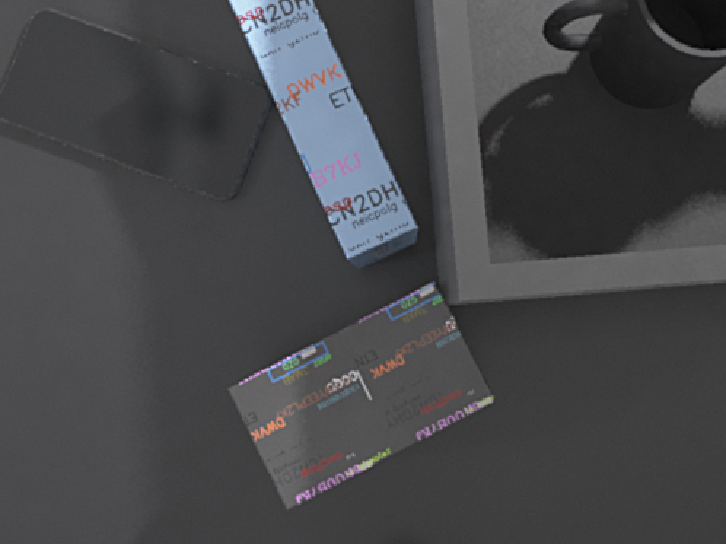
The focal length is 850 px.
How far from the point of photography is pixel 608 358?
490 millimetres

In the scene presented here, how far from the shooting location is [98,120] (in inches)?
19.83

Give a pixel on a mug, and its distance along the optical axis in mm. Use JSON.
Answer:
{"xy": [684, 8], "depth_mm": 489}

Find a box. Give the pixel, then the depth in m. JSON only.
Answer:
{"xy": [317, 99], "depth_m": 0.412}

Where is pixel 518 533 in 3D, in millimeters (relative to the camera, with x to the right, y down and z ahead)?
(89, 149, 487)

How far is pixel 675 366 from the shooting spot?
0.487m

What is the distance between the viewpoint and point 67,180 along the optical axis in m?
0.511

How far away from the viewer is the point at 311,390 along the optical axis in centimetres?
39.9

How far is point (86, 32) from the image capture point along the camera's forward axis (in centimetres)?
50.7

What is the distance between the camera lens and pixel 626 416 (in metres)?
0.487

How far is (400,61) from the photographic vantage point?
505 mm

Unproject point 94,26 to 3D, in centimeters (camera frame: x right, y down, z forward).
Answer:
(-15.9, -14.6, 50.7)
